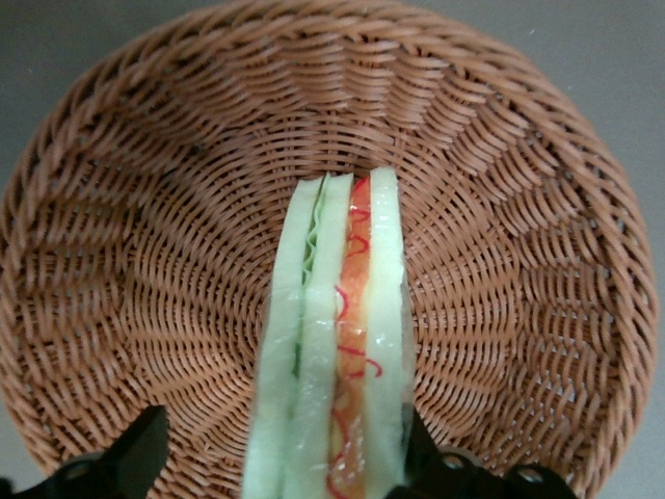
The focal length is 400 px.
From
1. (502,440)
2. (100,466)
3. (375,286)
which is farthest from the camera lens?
(502,440)

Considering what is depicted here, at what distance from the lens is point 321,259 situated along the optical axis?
6.11 inches

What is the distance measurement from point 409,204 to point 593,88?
0.110 m

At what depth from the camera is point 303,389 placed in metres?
0.142

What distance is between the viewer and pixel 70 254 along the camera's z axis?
189mm

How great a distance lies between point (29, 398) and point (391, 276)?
0.588 feet

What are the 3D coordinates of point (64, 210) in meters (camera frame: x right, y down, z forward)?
(-0.120, -0.020, 0.177)

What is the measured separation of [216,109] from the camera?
7.12 inches

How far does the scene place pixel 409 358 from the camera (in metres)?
0.149

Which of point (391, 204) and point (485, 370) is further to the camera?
point (485, 370)

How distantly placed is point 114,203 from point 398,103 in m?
0.141

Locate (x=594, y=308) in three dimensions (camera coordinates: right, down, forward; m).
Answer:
(0.117, 0.024, 0.180)

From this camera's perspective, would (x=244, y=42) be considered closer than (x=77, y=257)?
Yes

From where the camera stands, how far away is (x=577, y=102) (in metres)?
0.204

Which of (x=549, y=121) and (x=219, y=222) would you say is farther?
(x=219, y=222)

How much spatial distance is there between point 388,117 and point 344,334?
10.5 cm

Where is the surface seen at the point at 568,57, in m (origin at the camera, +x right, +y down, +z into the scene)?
(0.117, -0.099, 0.200)

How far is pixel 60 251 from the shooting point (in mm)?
185

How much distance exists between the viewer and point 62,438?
7.74 inches

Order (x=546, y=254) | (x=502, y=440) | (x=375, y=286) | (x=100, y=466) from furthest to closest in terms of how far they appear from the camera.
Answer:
(x=502, y=440) > (x=546, y=254) > (x=375, y=286) > (x=100, y=466)

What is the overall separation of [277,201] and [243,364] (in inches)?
3.67

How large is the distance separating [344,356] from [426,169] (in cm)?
10.5

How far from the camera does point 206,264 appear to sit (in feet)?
0.700
